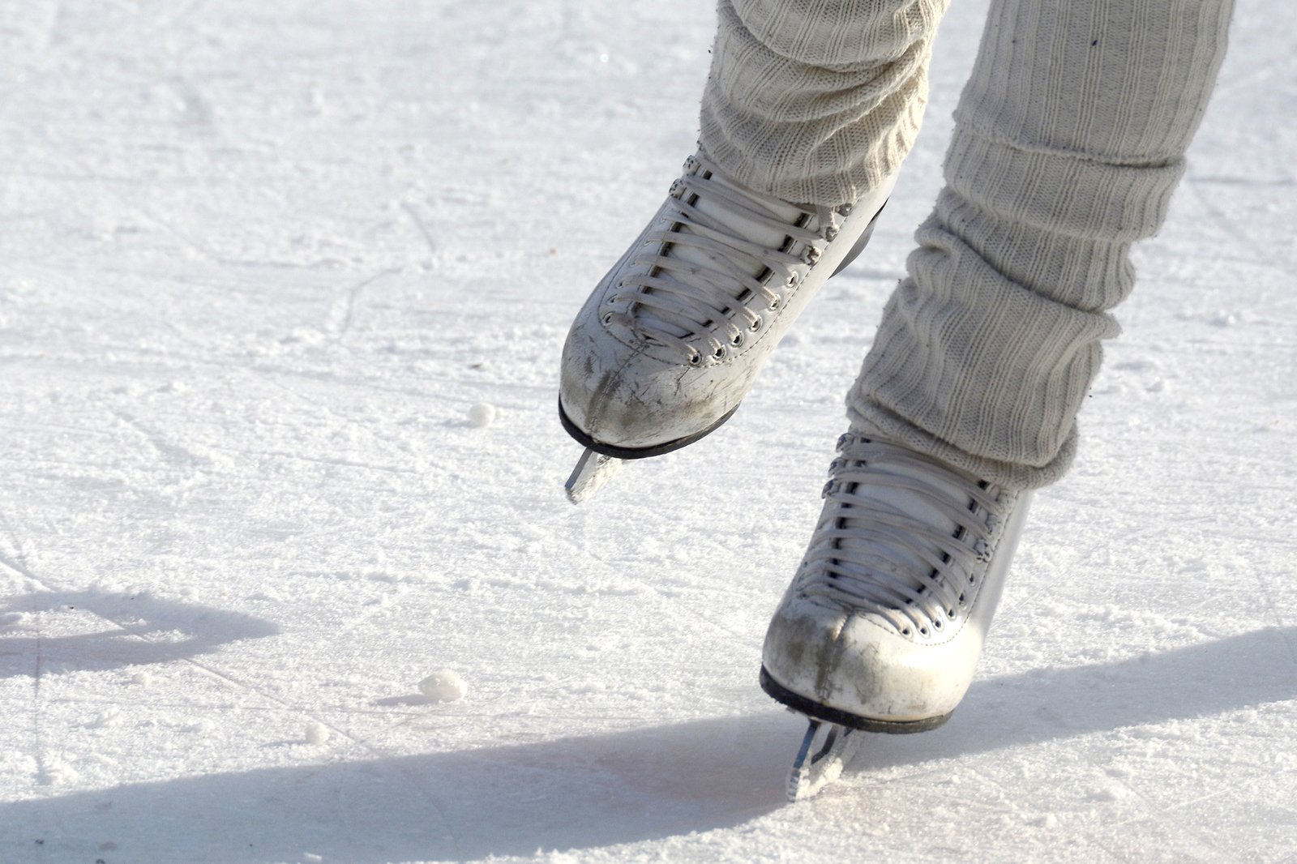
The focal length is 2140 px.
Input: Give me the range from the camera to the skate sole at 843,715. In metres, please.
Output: 1.036 metres
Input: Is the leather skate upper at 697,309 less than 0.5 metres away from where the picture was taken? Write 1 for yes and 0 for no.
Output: 0
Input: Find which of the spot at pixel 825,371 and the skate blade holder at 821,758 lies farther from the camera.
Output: The spot at pixel 825,371
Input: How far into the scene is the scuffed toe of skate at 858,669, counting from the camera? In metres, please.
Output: 1.033 metres
